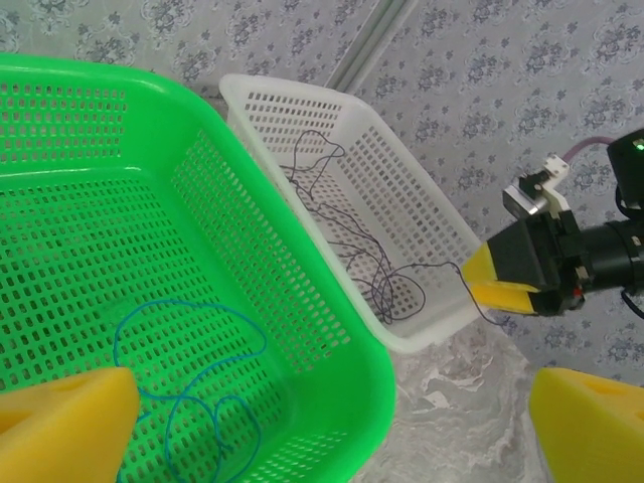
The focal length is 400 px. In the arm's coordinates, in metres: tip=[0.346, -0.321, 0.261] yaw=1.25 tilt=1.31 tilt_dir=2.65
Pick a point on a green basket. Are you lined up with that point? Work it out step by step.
Green basket: pixel (135, 201)
Spot straight below the gripper: below the image
Error right in the image ≈ -0.089 m
Error up in the image ≈ 0.260 m
Image right, in the arm's axes = (cos(yaw), sin(yaw)) = (cos(1.25), sin(1.25)) = (0.315, 0.949)
Image up, in the arm's axes = (-sin(yaw), cos(yaw)) = (-0.949, 0.315)
Move = error right * image right + error up * image up = -0.089 * (0.315, 0.949) + 0.260 * (-0.949, 0.315) = (-0.275, -0.003) m
New position = tip + move = (0.346, -0.321) + (-0.275, -0.003) = (0.071, -0.324) m
Distance to move = sqrt((-0.275)^2 + (-0.003)^2) = 0.275 m
Lined up (within 0.02 m)? 0.275 >= 0.02, so no
